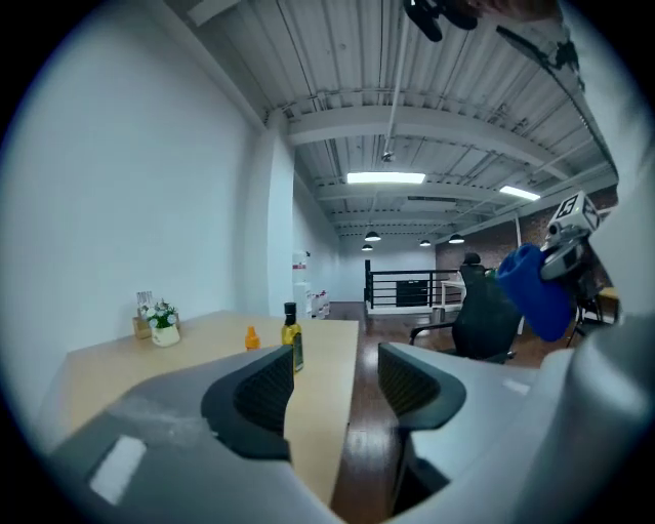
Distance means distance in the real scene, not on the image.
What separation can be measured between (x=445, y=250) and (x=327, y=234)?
12.359 ft

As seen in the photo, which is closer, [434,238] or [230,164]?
[230,164]

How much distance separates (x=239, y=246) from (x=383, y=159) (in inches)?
76.10

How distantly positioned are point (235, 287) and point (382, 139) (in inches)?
105.99

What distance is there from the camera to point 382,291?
3987 millimetres

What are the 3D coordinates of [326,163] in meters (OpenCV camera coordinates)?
(-0.023, -1.793, 2.548)

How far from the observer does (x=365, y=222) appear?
4.587 metres

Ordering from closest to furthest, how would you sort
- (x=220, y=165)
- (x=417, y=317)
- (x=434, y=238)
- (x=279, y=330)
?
(x=279, y=330) < (x=220, y=165) < (x=417, y=317) < (x=434, y=238)

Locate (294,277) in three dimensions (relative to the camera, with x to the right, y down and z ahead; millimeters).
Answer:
(-453, 212, 2101)

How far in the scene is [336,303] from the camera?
4656 mm

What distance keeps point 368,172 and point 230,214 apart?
1.807 m

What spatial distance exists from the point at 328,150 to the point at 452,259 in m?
4.748

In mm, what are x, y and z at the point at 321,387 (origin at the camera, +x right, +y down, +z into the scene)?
(-17, 315, 325)

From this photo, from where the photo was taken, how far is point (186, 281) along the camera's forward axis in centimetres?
74.9

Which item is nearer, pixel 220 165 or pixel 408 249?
pixel 220 165

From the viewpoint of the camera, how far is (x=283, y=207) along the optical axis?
1.572 m

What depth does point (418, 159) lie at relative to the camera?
220.5cm

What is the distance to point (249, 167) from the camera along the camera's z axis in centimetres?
132.9

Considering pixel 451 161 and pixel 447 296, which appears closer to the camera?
pixel 451 161

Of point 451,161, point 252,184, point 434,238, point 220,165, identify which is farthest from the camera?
point 434,238

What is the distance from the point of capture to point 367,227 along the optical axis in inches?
182.35

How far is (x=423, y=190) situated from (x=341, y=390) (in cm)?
380.1

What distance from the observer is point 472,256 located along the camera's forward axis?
6.013ft
